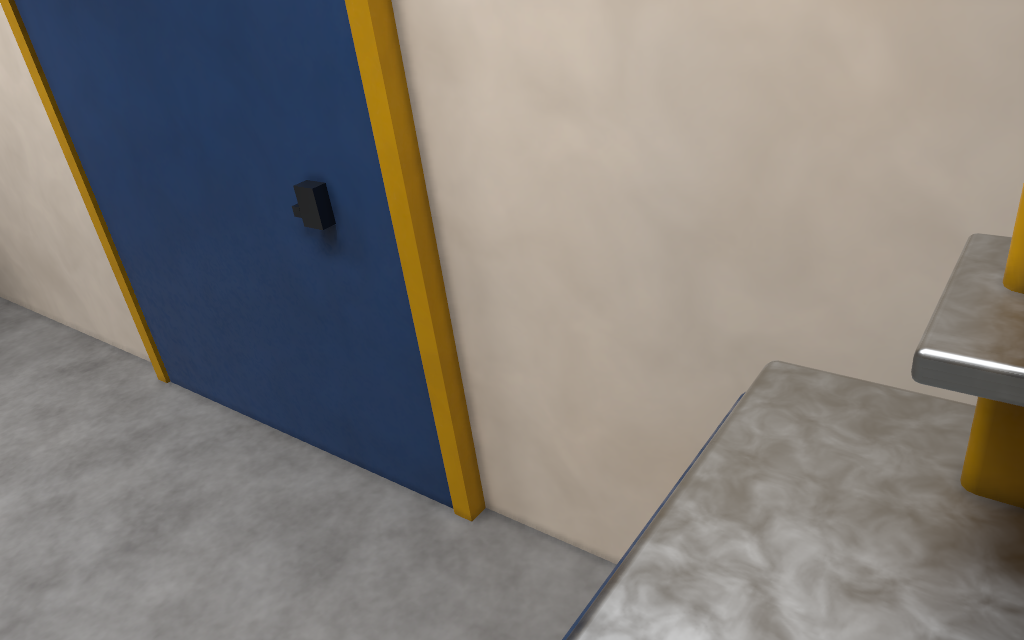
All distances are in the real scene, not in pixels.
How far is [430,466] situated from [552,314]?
1.020 m

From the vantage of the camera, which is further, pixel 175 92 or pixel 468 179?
pixel 175 92

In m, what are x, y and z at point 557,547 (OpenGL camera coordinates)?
(0.169, -0.844, -2.796)

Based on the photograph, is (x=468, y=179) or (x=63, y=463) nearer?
(x=468, y=179)

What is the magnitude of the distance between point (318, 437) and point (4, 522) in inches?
55.13

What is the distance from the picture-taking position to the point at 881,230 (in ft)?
5.279

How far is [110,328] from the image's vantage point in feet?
15.075

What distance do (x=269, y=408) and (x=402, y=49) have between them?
6.800ft

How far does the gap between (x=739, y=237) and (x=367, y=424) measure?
1868mm

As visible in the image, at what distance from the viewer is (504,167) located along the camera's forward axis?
215.0 centimetres

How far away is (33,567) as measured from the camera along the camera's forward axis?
10.003 feet

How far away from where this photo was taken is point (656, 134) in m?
1.819

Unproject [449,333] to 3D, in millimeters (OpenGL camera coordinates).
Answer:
(-217, -47, -2619)

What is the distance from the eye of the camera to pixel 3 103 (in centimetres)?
400.1

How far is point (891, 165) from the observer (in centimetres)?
153.8

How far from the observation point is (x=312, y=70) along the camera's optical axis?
2.337 metres

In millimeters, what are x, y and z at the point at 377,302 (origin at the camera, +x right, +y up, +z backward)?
(-482, 63, -2699)

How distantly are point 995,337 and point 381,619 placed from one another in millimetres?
2341

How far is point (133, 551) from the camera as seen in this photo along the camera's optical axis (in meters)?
3.058

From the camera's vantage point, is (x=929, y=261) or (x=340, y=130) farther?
(x=340, y=130)

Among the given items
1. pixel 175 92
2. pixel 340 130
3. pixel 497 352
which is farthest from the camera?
pixel 175 92

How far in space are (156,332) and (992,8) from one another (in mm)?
3893

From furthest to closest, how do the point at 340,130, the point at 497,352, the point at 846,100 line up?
the point at 497,352
the point at 340,130
the point at 846,100
